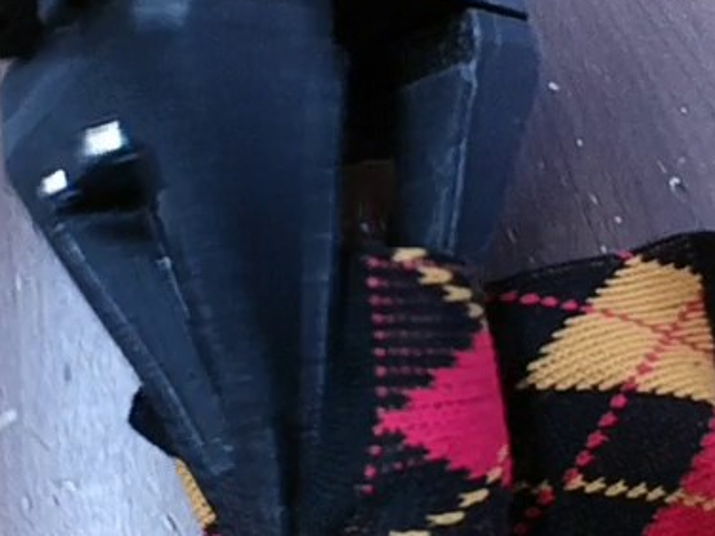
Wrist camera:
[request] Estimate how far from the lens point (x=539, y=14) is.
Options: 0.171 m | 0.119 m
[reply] 0.171 m
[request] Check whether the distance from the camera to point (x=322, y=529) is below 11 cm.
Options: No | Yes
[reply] Yes
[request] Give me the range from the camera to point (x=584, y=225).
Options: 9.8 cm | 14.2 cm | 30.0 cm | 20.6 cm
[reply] 14.2 cm
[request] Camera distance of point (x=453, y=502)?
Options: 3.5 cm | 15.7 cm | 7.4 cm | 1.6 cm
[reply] 7.4 cm
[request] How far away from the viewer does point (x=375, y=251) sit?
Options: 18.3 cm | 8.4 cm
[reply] 8.4 cm
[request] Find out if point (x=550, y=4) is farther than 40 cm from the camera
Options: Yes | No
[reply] No
